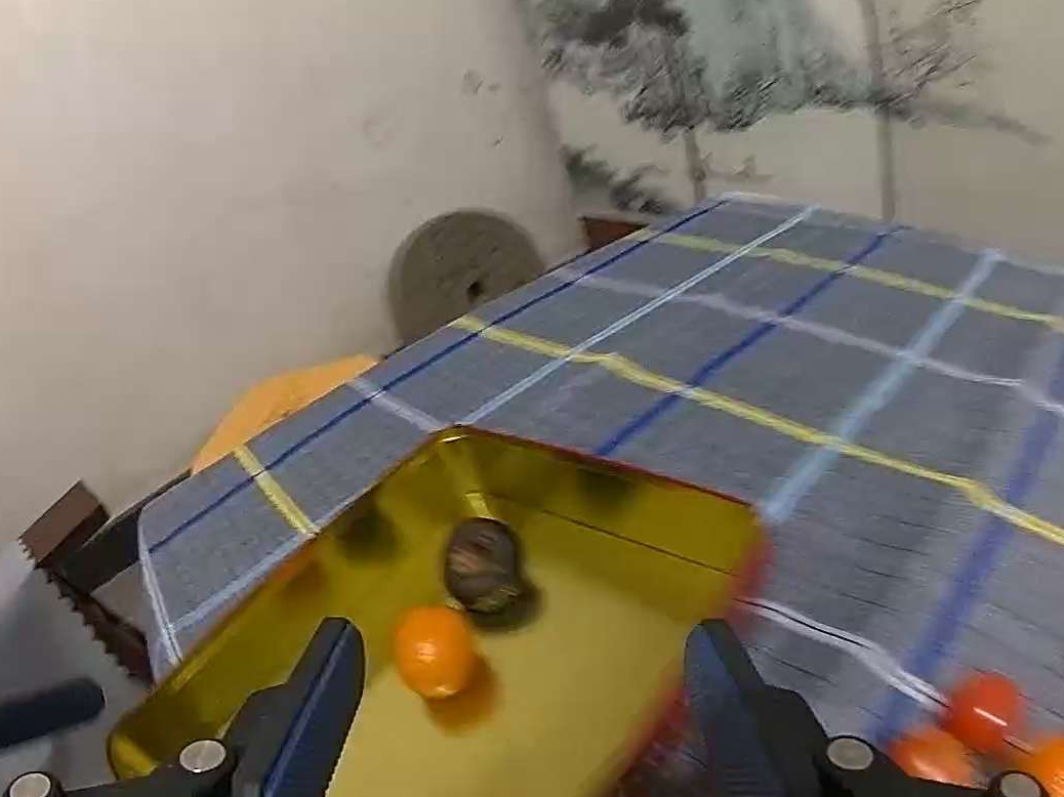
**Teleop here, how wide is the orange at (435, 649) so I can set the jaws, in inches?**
1.3 inches

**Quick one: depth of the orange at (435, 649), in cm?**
23.6 centimeters

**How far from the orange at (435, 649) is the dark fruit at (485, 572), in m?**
0.046 meters

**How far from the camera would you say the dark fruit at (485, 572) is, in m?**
0.270 meters

